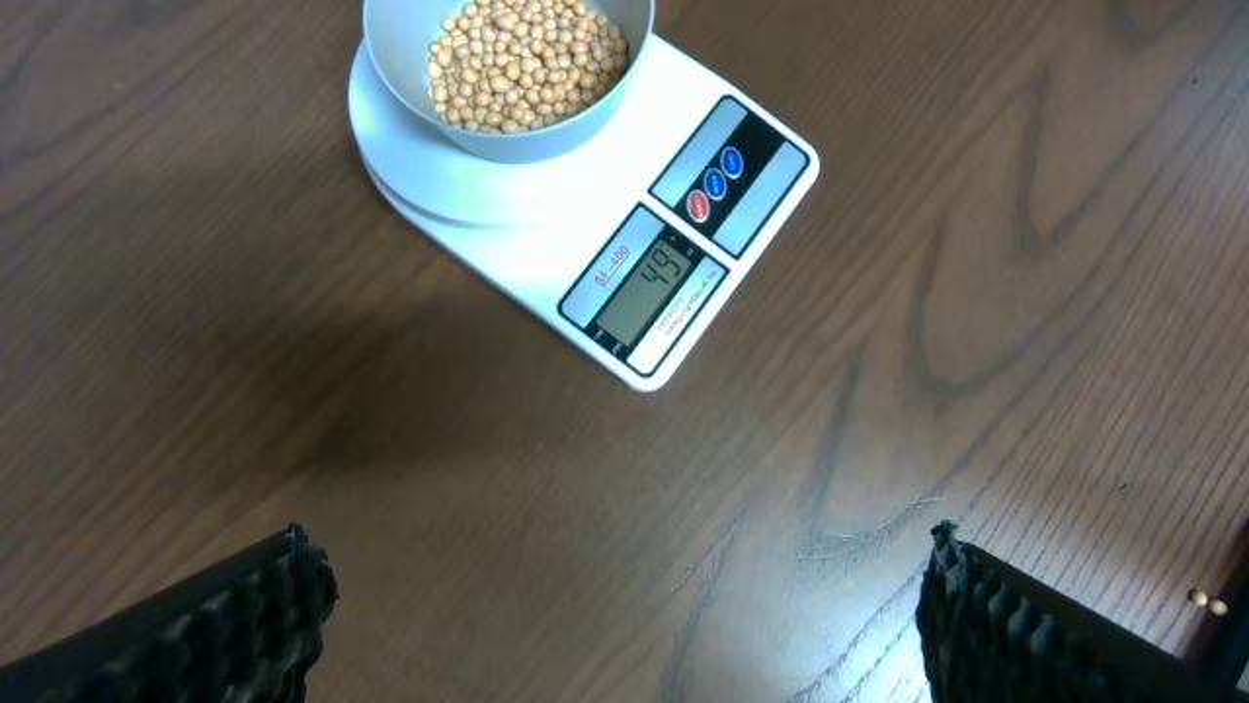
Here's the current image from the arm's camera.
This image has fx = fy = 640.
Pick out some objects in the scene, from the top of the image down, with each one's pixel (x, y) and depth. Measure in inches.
1. light gray bowl: [399, 34], 10.7 in
2. white digital kitchen scale: [629, 243], 12.0 in

